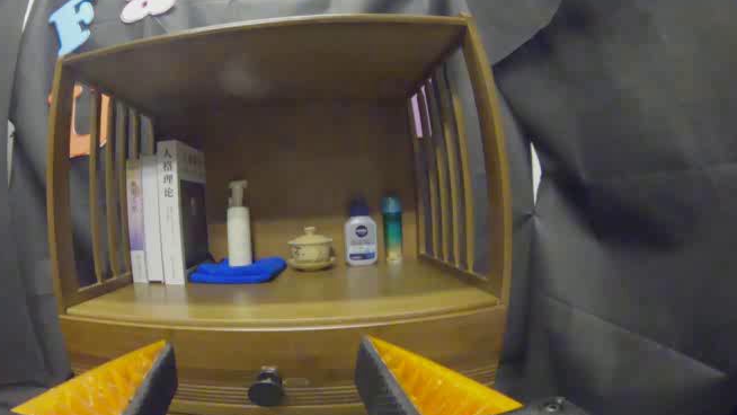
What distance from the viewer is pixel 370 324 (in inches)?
14.23

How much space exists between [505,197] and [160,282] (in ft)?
1.737

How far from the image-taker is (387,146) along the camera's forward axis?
72.6cm

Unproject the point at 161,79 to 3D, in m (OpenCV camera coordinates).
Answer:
(-0.303, -0.229, 0.455)

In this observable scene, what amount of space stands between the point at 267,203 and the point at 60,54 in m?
1.084

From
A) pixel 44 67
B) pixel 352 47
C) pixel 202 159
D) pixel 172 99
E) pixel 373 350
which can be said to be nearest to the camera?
pixel 373 350

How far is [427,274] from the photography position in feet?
1.847

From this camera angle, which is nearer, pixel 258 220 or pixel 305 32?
pixel 305 32

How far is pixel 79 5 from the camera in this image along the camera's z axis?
840 millimetres

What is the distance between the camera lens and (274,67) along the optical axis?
49.4 centimetres

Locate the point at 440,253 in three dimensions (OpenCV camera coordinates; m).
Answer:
(0.128, 0.089, 0.623)

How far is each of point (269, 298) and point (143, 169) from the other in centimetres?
31.6

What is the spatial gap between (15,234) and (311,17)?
1.151 m

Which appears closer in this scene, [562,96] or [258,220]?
[258,220]

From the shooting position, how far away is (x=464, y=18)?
1.319 ft

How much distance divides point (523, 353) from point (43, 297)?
1.529 m

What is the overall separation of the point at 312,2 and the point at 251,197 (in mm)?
842

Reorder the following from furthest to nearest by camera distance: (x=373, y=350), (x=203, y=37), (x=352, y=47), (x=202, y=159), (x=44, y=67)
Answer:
(x=44, y=67) → (x=202, y=159) → (x=352, y=47) → (x=203, y=37) → (x=373, y=350)

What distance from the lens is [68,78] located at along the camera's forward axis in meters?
0.331

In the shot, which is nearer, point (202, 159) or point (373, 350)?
point (373, 350)

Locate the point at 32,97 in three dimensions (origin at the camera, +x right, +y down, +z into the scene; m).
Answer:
(-1.063, -0.432, 0.744)

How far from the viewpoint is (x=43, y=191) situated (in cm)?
77.3

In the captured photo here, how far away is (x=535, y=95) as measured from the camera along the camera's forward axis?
3.061 ft
